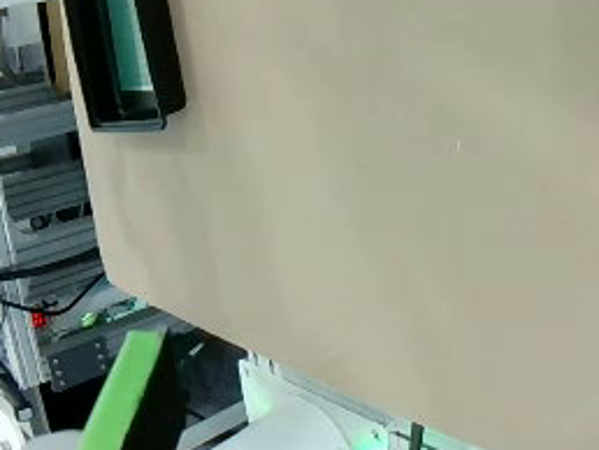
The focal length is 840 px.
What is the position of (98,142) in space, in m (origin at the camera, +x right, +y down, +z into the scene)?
(-0.192, -0.075, 0.776)

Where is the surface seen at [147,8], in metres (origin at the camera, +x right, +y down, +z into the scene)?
(-0.115, -0.158, 0.595)

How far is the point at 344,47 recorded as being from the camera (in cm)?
47.9

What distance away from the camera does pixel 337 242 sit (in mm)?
538

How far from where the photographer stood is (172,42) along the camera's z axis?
619 mm

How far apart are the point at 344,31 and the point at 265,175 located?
139 millimetres

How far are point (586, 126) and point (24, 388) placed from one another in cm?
165.4

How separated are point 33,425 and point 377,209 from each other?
4.912 feet

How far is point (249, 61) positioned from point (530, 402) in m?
0.288

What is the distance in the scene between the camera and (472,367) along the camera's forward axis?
47.6cm

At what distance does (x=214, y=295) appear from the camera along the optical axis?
0.686 m

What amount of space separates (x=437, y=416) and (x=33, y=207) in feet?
6.464

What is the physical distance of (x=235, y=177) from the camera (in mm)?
610

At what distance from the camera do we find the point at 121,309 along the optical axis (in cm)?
220.9

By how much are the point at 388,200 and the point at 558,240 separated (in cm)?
11.9

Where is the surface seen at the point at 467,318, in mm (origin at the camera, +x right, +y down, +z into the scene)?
(95, 55, 468)

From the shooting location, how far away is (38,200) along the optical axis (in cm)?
230.1

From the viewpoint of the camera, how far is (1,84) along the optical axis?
2346 mm
